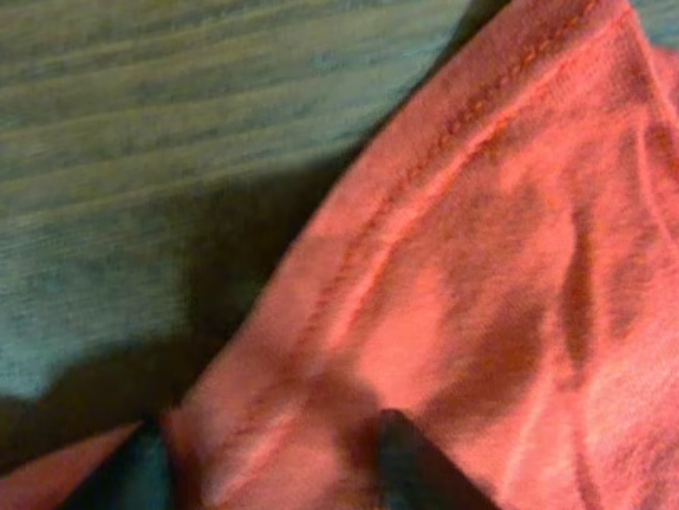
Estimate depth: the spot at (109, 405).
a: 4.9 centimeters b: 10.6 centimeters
b
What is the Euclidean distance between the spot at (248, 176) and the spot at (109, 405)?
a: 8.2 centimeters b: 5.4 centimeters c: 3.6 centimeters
b
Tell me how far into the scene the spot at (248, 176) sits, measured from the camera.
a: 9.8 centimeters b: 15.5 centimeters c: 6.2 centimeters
a
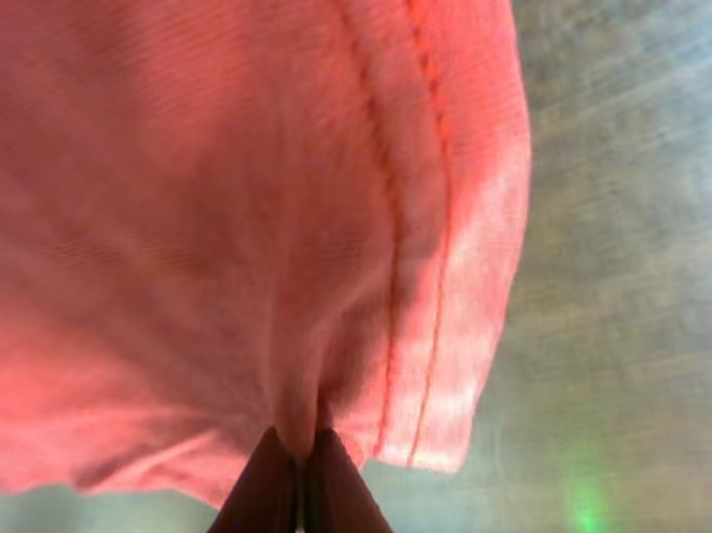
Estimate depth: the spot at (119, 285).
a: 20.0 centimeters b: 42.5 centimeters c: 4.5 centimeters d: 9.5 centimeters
d
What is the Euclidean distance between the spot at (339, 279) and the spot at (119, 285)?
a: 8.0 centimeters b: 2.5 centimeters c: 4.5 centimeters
c
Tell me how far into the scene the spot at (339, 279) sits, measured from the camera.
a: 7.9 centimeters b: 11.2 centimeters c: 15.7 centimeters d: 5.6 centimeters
a
